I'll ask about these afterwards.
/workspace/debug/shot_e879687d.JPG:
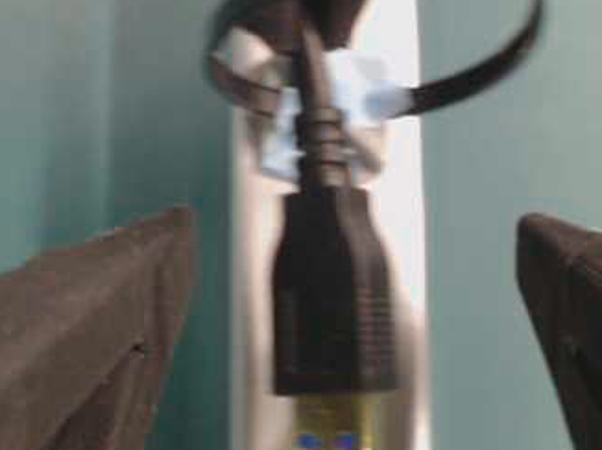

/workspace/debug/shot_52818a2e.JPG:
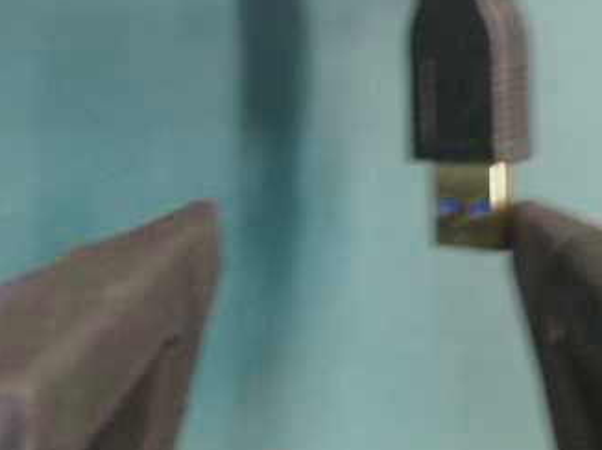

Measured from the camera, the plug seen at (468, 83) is 16cm away.
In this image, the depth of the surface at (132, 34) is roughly 18cm.
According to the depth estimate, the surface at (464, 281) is 19cm from the camera.
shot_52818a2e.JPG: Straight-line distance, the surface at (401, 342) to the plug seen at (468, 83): 5cm.
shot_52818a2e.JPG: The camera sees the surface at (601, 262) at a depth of 12cm.
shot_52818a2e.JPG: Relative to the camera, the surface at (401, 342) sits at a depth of 19cm.
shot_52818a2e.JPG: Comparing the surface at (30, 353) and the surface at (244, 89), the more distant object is the surface at (244, 89).
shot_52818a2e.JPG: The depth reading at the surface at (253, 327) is 19cm.
